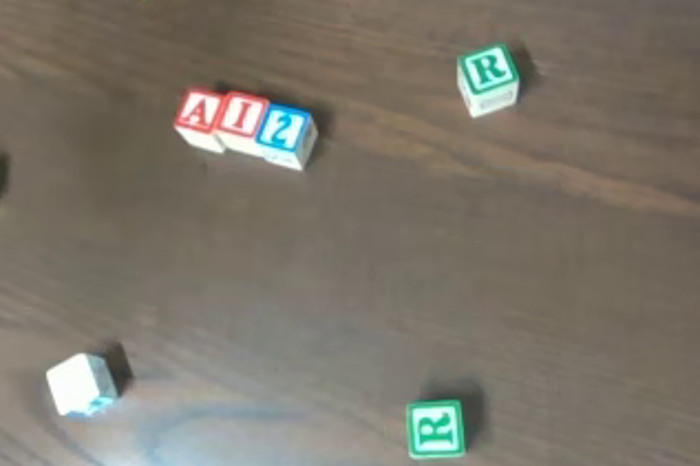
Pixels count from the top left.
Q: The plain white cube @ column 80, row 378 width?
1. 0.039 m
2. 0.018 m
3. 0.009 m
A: 1
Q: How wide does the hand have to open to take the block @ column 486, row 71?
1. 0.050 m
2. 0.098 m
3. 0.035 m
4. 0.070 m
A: 3
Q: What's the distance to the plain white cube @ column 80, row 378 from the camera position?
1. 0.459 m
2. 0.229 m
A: 1
